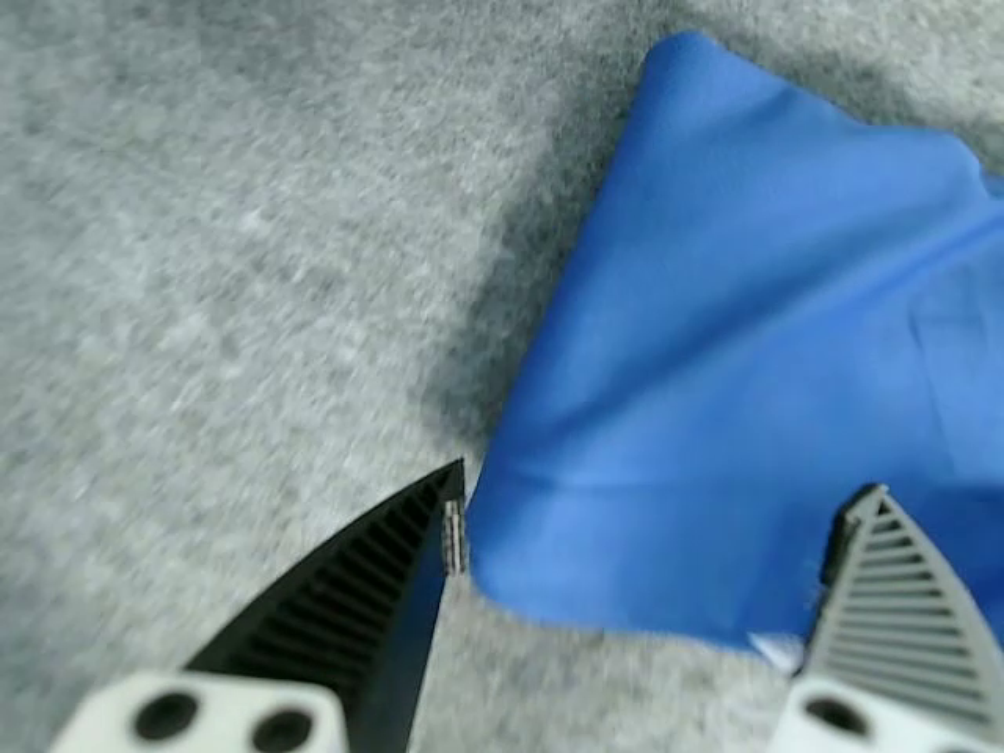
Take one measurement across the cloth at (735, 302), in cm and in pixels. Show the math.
Actual size ≈ 13.1 cm
Opposite edges: (735, 57), (735, 647)
Size in pixels = 647 - 57 = 590 px
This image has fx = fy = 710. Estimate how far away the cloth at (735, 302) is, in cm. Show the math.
Depth = focal length * actual size / size in pixels = 710 * 13.1 / 590 = 15.8 cm
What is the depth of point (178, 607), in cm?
21.1
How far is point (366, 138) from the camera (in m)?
0.174
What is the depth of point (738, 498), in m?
0.160
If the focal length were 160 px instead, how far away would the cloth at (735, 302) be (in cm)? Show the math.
Depth = focal length * actual size / size in pixels = 160 * 13.1 / 590 = 3.6 cm
